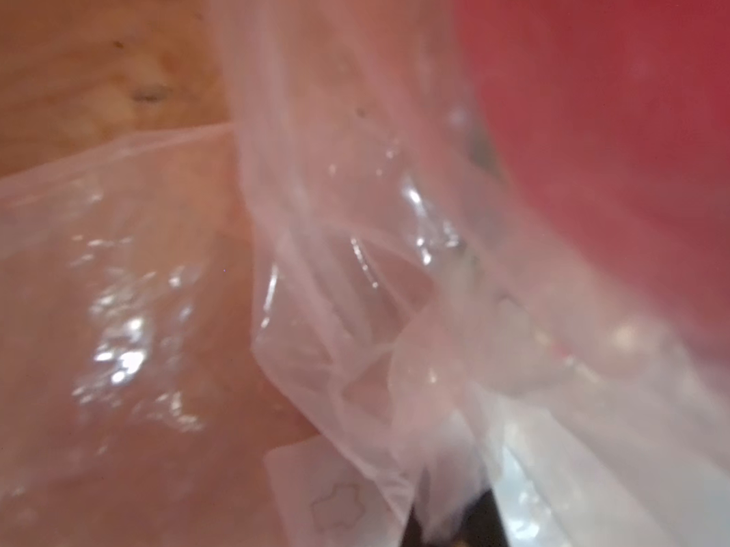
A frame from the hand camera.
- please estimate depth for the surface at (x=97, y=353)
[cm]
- In this image, the depth of the surface at (x=97, y=353) is roughly 11.0 centimeters.
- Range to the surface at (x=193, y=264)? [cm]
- Along the camera's viewing axis, the surface at (x=193, y=264) is 10.3 centimeters out.
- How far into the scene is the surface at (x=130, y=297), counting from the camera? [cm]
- From the look of it, the surface at (x=130, y=297) is 10.7 centimeters from the camera.
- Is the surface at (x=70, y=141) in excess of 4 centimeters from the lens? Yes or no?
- yes
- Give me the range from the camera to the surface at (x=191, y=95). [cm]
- The estimated depth of the surface at (x=191, y=95) from the camera is 9.6 centimeters.
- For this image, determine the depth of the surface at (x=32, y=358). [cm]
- In this image, the depth of the surface at (x=32, y=358) is roughly 11.2 centimeters.
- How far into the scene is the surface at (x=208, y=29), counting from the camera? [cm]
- The surface at (x=208, y=29) has a depth from the camera of 9.3 centimeters.
